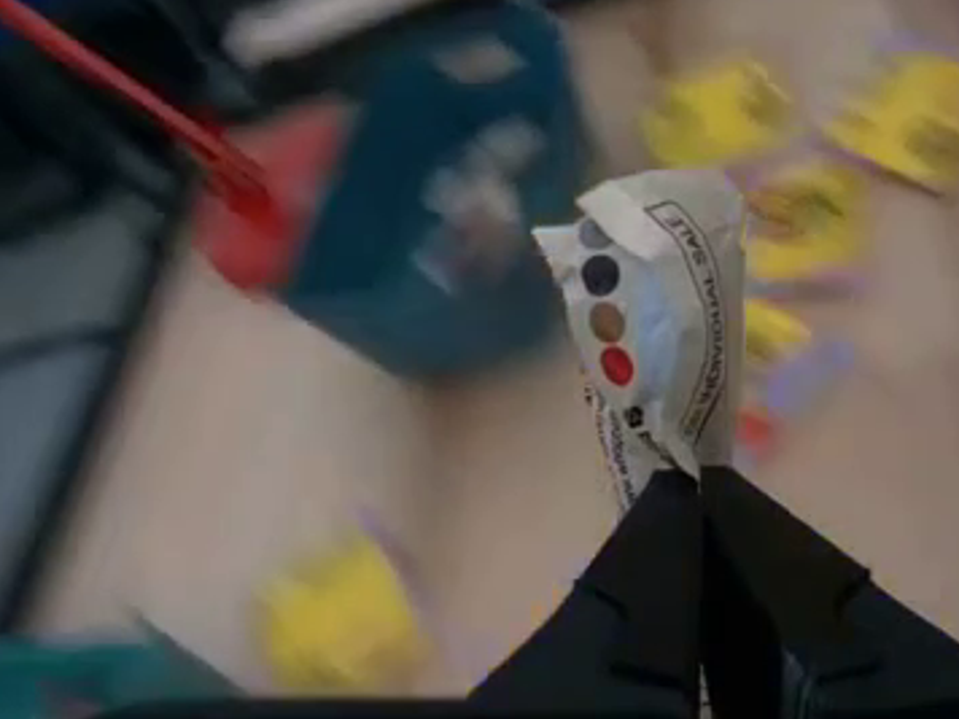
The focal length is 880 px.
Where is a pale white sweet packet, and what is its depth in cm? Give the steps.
Pixel: (650, 354)
Edges: (580, 354), (745, 302)
Span in pixels = sqrt((745 - 580)^2 + (354 - 302)^2) = 173 px
Real span ≈ 2.2 cm
Distance from the camera = focal length * real span / span in pixels = 880 * 2.2 / 173 = 11.2 cm
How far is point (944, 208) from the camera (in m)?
0.41
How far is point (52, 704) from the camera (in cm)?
43.9
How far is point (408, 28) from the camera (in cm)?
68.8
